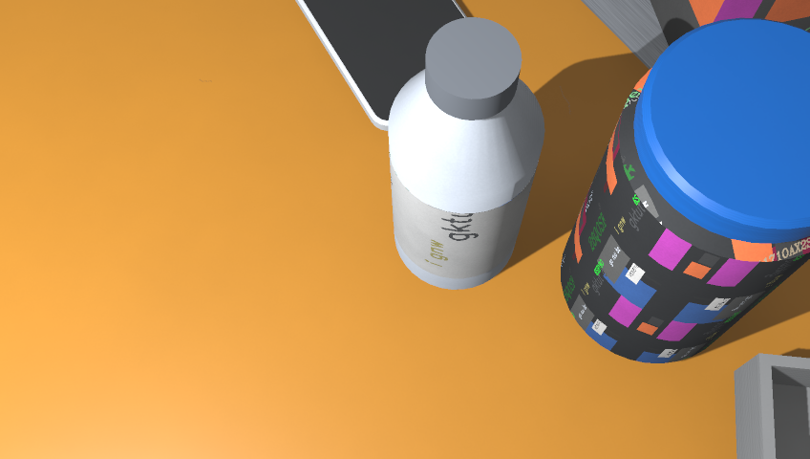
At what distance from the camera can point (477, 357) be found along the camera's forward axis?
15.31 inches

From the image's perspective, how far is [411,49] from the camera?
0.440m

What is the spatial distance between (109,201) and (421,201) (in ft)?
0.567

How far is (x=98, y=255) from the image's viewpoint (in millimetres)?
409

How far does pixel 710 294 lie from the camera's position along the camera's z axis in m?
0.296

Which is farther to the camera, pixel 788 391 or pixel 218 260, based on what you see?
pixel 218 260

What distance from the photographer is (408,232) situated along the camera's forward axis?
0.364 m

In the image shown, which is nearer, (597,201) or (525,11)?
(597,201)

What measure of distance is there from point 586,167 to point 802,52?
158mm

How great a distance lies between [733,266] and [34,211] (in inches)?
12.17

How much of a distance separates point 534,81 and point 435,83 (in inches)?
6.91

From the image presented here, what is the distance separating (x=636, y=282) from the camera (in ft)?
1.028

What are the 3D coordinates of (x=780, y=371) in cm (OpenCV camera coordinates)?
(15.1, 5.7, 36.0)

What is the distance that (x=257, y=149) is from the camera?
0.429m

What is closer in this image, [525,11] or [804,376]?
[804,376]

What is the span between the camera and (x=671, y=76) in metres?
0.268

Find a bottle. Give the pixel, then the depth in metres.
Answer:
(463,155), 0.298 metres

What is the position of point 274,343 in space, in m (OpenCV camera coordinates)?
(-0.057, 0.050, 0.392)
